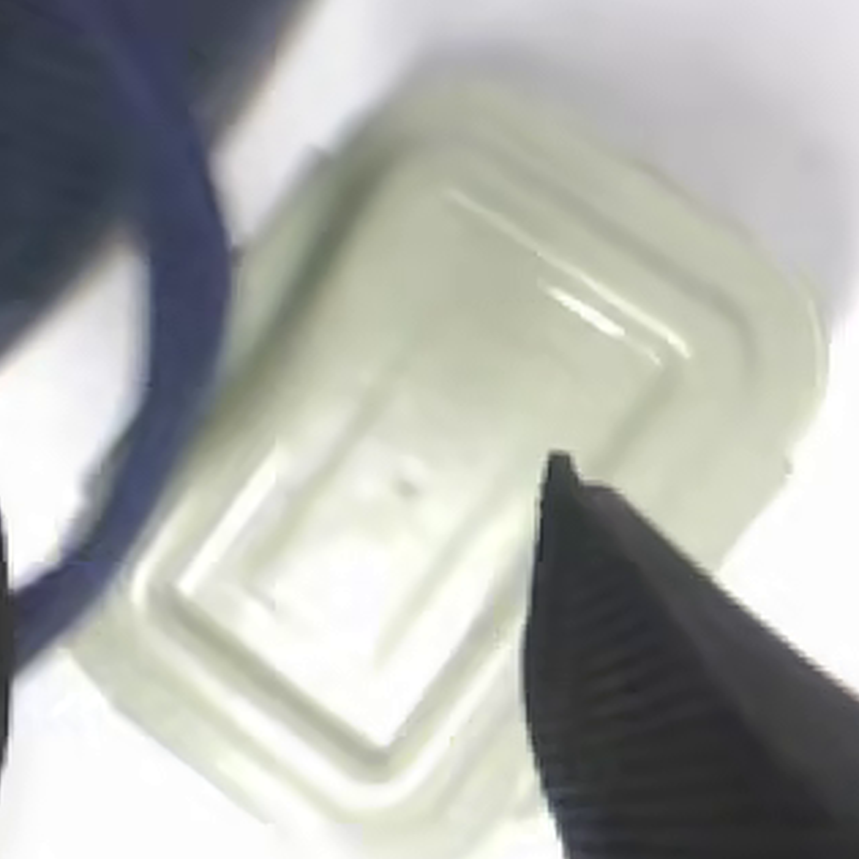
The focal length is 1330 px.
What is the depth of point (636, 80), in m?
0.301
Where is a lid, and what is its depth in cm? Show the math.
Location: (467, 484)
Edge pixels: (210, 778), (656, 175)
Size in the image = sqrt((656 - 210)^2 + (778 - 175)^2) = 750 px
True size: about 14.4 cm
Depth = focal length * true size / size in the image = 1330 * 14.4 / 750 = 25.5 cm
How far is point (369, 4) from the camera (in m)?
0.315
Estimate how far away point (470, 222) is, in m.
0.245
